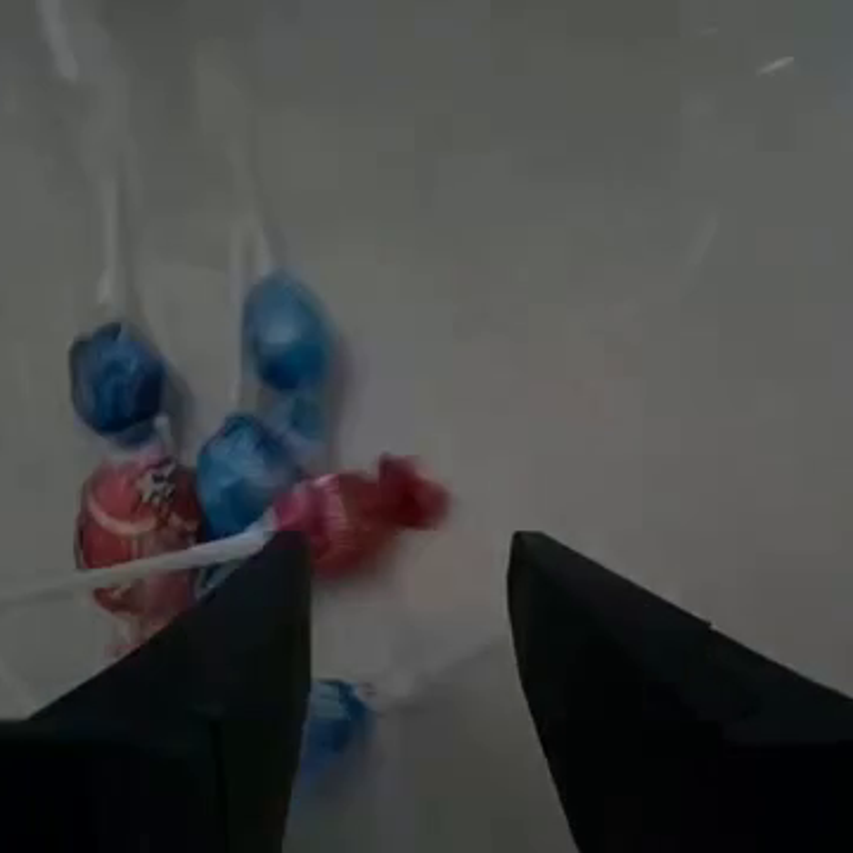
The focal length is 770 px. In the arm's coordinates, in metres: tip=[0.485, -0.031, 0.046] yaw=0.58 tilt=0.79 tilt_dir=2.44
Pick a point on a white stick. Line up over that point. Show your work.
White stick: pixel (214, 553)
Going straight down, the gripper lands at: (465, 610)
Gap right in the picture ~ -0.046 m
Gap up in the picture ~ 0.011 m
Picture right, in the arm's axes = (cos(yaw), sin(yaw)) = (cos(0.58), sin(0.58)) = (0.836, 0.548)
Picture up, in the arm's axes = (-sin(yaw), cos(yaw)) = (-0.548, 0.836)
Move = gap right * picture right + gap up * picture up = -0.046 * (0.836, 0.548) + 0.011 * (-0.548, 0.836) = (-0.044, -0.016) m
New position = tip + move = (0.485, -0.031) + (-0.044, -0.016) = (0.441, -0.047) m
Length of the move = sqrt((-0.044)**2 + (-0.016)**2) = 0.047 m
Lined up to begin with (within 0.02 m)? 0.047 >= 0.02, so no
